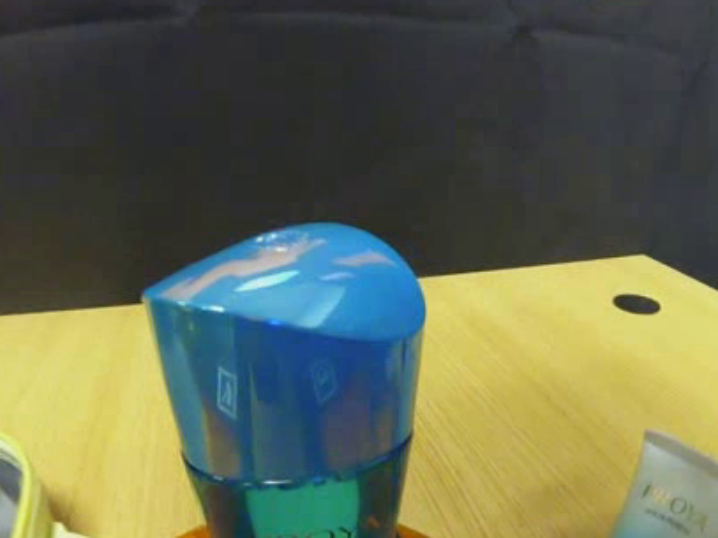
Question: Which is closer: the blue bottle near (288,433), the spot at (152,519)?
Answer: blue bottle near (288,433)

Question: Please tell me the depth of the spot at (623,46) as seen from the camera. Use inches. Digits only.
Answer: 21.4

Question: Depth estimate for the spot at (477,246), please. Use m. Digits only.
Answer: 0.628

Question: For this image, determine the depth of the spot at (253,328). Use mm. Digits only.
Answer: 71

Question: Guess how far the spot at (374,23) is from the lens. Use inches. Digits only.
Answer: 18.5

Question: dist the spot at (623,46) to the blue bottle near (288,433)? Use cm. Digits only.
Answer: 64.5

